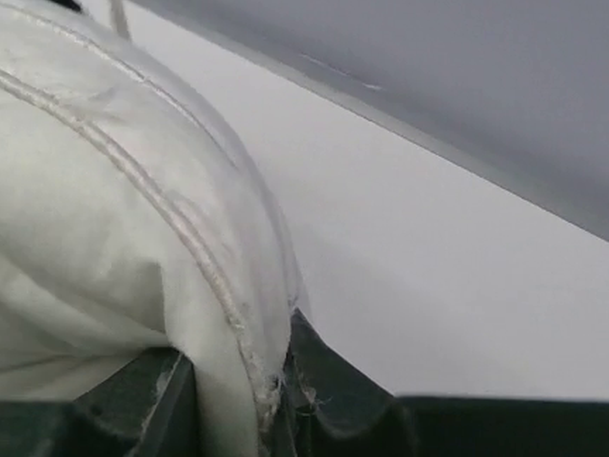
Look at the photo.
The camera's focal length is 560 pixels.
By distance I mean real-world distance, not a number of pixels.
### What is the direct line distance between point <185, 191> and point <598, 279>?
476 mm

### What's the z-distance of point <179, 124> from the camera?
124 mm

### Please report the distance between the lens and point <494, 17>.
461 mm

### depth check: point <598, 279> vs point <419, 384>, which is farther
Point <598, 279>

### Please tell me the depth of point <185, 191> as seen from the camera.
114 mm

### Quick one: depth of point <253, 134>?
522 mm

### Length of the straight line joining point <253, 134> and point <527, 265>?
270 mm

